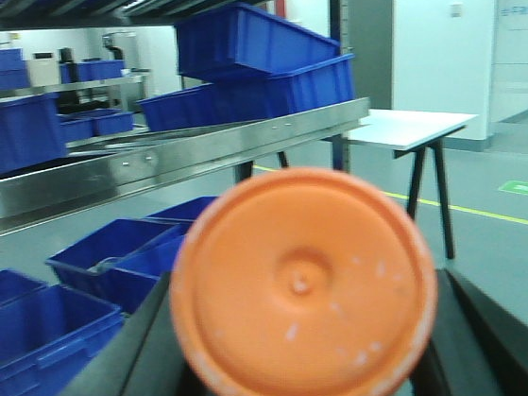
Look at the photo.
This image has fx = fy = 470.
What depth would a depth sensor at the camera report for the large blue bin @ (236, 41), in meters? 1.27
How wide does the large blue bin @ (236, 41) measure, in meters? 0.20
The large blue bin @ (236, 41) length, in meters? 0.45
